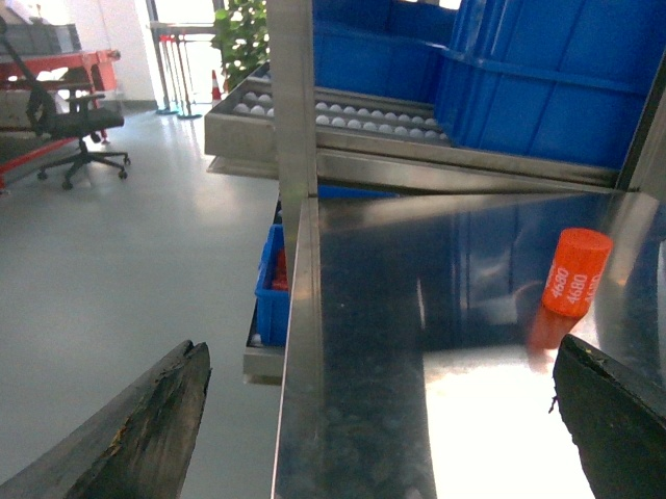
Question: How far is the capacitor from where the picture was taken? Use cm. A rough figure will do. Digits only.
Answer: 41

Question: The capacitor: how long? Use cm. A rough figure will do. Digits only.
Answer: 9

